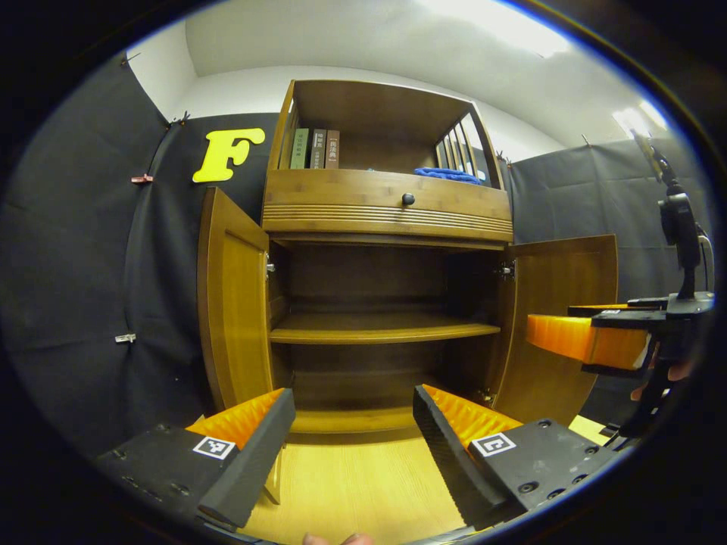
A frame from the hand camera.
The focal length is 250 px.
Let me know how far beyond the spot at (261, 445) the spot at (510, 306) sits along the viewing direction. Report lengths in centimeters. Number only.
42
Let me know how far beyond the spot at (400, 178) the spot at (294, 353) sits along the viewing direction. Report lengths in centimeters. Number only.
33
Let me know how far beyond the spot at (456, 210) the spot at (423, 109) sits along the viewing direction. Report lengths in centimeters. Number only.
16
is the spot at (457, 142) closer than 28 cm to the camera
Nope.
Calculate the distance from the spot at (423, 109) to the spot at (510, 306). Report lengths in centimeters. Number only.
75
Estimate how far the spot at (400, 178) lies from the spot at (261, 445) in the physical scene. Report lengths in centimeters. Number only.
52
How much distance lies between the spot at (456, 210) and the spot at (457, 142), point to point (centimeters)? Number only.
46
